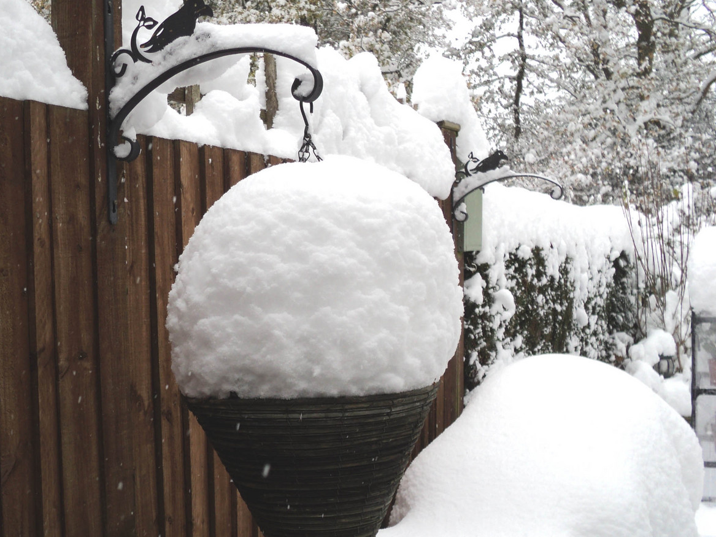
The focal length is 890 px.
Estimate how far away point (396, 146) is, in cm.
208.9
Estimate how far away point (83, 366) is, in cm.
127.4
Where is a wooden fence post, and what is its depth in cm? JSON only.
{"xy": [457, 237], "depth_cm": 240.0}
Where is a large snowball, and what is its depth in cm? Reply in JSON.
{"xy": [315, 286], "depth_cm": 95.4}
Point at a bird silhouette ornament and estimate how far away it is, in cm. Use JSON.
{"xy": [177, 24], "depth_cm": 122.2}
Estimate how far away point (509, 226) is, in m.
2.718
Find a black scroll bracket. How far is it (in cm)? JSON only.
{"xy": [156, 83], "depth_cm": 123.9}
